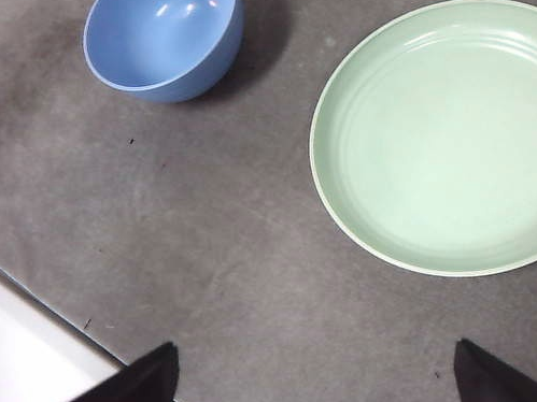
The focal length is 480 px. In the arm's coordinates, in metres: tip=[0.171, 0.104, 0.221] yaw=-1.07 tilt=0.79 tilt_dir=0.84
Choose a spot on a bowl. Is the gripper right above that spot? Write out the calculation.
Bowl: at (164, 38)
Where the gripper would land: (416, 398)
Offset right in the image ≈ -0.203 m
Offset up in the image ≈ 0.307 m
Image right, in the arm's axes = (cos(yaw), sin(yaw)) = (cos(-1.07), sin(-1.07)) = (0.480, -0.877)
Image up, in the arm's axes = (-sin(yaw), cos(yaw)) = (0.877, 0.480)
Move = offset right · image right + offset up · image up = -0.203 · (0.480, -0.877) + 0.307 · (0.877, 0.480) = (0.172, 0.325) m
Target = tip + move = (0.171, 0.104) + (0.172, 0.325) = (0.343, 0.429) m
Length of the move = √(0.172² + 0.325²) = 0.368 m
Lined up (within 0.02 m)? 0.368 ≥ 0.02, so no
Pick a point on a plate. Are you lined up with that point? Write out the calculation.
Plate: at (469, 134)
Where the gripper would land: (416, 398)
Offset right in the image ≈ 0.047 m
Offset up in the image ≈ 0.176 m
Image right, in the arm's axes = (cos(yaw), sin(yaw)) = (cos(-1.07), sin(-1.07)) = (0.480, -0.877)
Image up, in the arm's axes = (-sin(yaw), cos(yaw)) = (0.877, 0.480)
Move = offset right · image right + offset up · image up = 0.047 · (0.480, -0.877) + 0.176 · (0.877, 0.480) = (0.177, 0.043) m
Target = tip + move = (0.171, 0.104) + (0.177, 0.043) = (0.348, 0.147) m
Length of the move = √(0.177² + 0.043²) = 0.182 m
Lined up (within 0.02 m)? 0.182 ≥ 0.02, so no
